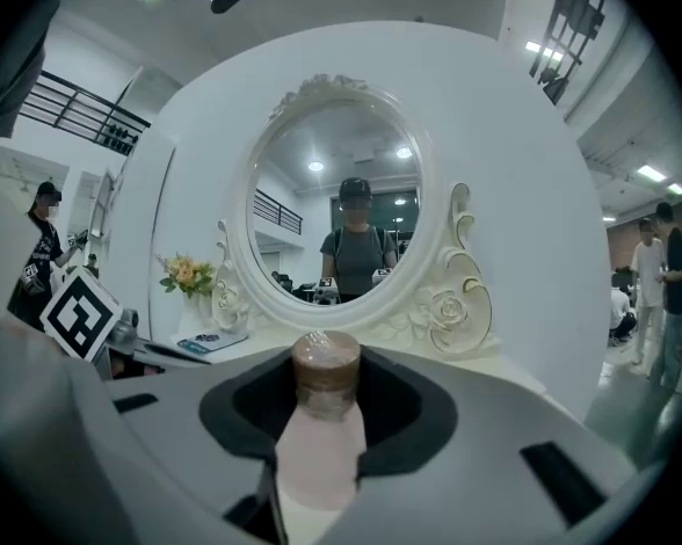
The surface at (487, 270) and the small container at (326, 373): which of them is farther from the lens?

the surface at (487, 270)

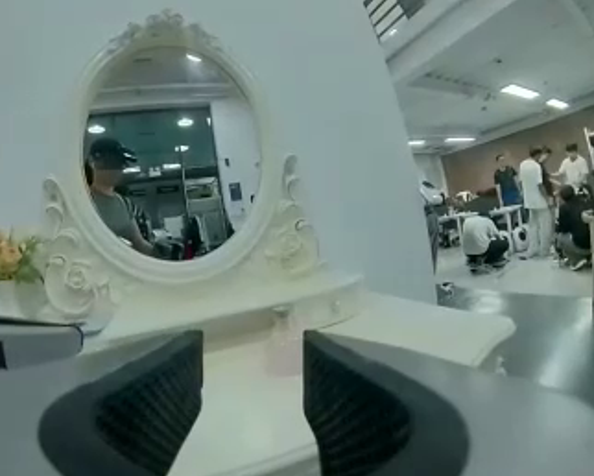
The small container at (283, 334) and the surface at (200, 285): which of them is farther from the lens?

the surface at (200, 285)

